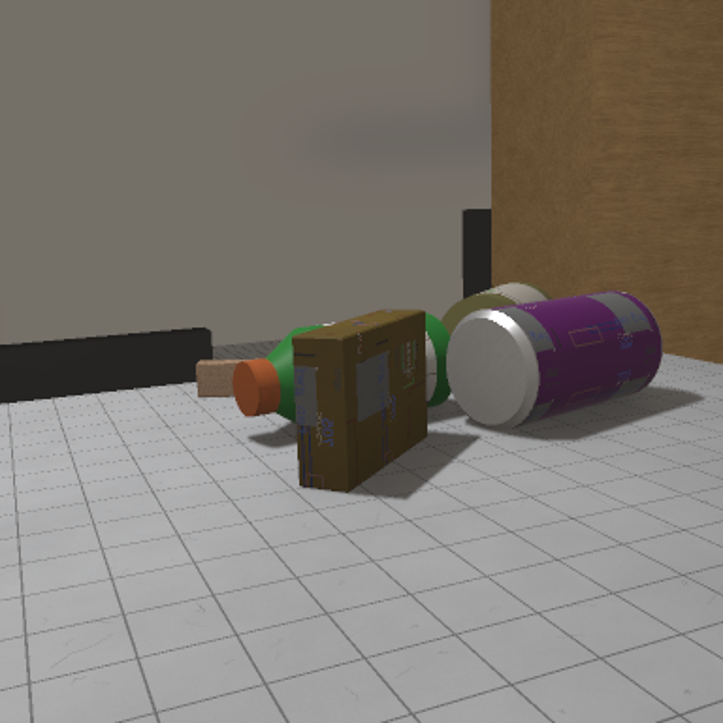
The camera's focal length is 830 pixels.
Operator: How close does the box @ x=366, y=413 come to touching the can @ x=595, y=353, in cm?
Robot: 3.1 centimetres.
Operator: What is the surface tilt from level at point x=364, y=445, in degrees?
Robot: 90 deg.
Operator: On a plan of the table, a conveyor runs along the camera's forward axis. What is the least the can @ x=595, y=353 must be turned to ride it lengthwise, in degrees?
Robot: 51 deg.
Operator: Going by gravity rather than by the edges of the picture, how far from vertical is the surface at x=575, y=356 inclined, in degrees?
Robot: 12 deg.
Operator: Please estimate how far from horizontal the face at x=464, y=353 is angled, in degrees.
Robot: 90 deg.
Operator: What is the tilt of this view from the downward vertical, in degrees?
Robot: 80 deg.
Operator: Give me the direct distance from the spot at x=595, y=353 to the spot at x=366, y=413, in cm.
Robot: 15.2 centimetres.
